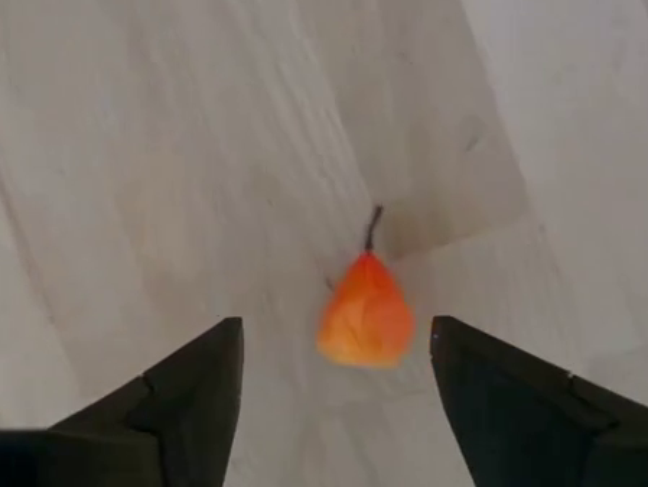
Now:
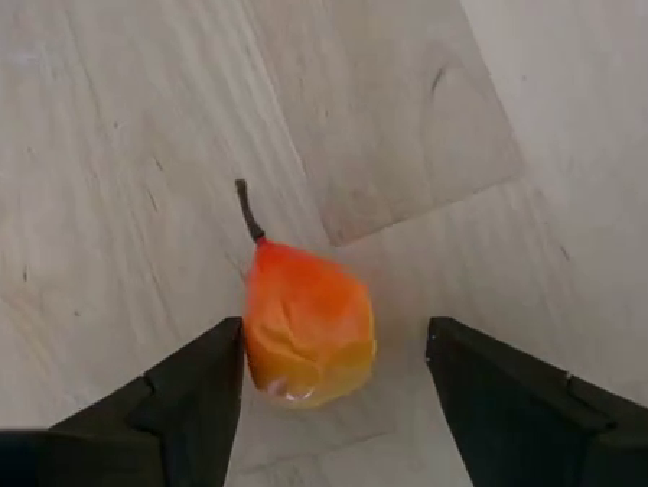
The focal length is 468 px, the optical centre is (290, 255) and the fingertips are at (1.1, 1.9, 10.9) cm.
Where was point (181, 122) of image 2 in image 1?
[283, 170]
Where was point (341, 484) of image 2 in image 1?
[393, 423]
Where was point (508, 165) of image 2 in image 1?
[521, 209]
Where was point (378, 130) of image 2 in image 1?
[427, 178]
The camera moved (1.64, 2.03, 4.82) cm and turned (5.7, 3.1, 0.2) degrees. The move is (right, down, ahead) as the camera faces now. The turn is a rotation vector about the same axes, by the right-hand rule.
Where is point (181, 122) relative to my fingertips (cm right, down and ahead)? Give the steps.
In image 1: (283, 170)
Lens distortion: small
Corrected for the turn = (283, 170) rotated by (-5.7, -3.1, -0.2) degrees = (258, 217)
Parallax in y = 217 - 122 = 95 px
Pixels from centre = 217 - 255 = -38 px
Depth = (focal length × move down - pixels from centre × move ahead) / parallax = (468 × 2.03 - (-38) × 4.82) / 95 = (950.04 - (-183.16)) / 95 = 1133.2 / 95 = 11.9 cm
Right of the camera = (x - centre x) × depth / focal length = (181 - 290) × 11.9 / 468 = -2.8 cm
Down from the camera = (y - centre y) × depth / focal length = (122 - 255) × 11.9 / 468 = -3.4 cm
From the fingertips = (right, down, depth) - fingertips = (-2.8, -3.4, 11.9) - (1.1, 1.9, 10.9) = (-3.9, -5.3, 1.0) cm
Between the fingers? no
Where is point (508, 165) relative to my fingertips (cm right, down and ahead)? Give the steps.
In image 1: (521, 209)
Lens distortion: small
Corrected for the turn = (521, 209) rotated by (-5.7, -3.1, -0.2) degrees = (489, 256)
Parallax in y = 256 - 165 = 91 px
Pixels from centre = 256 - 255 = 1 px
Depth = (focal length × move down - pixels from centre × move ahead) / parallax = (468 × 2.03 - 1 × 4.82) / 91 = (950.04 - 4.82) / 91 = 945.22 / 91 = 10.4 cm
Right of the camera = (x - centre x) × depth / focal length = (508 - 290) × 10.4 / 468 = 4.8 cm
Down from the camera = (y - centre y) × depth / focal length = (165 - 255) × 10.4 / 468 = -2.0 cm
From the fingertips = (right, down, depth) - fingertips = (4.8, -2.0, 10.4) - (1.1, 1.9, 10.9) = (3.7, -3.9, -0.5) cm
Between the fingers? no
